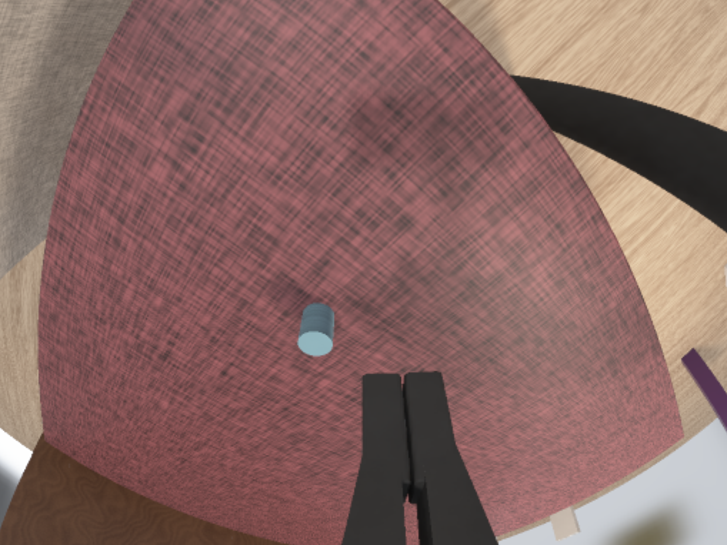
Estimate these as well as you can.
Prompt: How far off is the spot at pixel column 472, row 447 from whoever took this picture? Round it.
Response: Close to 0.33 meters.

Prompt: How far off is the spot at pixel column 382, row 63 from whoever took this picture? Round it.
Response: Close to 0.14 meters.

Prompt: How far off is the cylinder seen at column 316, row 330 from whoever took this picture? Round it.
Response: Close to 0.19 meters.

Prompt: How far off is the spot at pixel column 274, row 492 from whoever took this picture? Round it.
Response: Close to 0.40 meters.

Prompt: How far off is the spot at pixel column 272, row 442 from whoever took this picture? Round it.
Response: Close to 0.31 meters.

